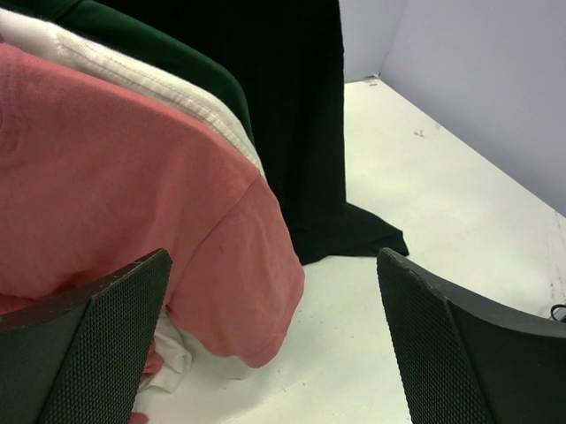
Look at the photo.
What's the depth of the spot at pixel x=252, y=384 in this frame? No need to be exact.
393 mm

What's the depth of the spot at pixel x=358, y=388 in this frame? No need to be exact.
410 mm

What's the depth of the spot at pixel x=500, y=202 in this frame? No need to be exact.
704 mm

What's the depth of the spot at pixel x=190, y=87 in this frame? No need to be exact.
199 mm

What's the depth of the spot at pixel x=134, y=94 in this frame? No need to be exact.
174 mm

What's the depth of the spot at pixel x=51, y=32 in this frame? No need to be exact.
172 mm

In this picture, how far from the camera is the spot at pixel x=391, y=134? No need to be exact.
812 mm

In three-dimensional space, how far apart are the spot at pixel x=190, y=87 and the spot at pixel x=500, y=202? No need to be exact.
708 mm

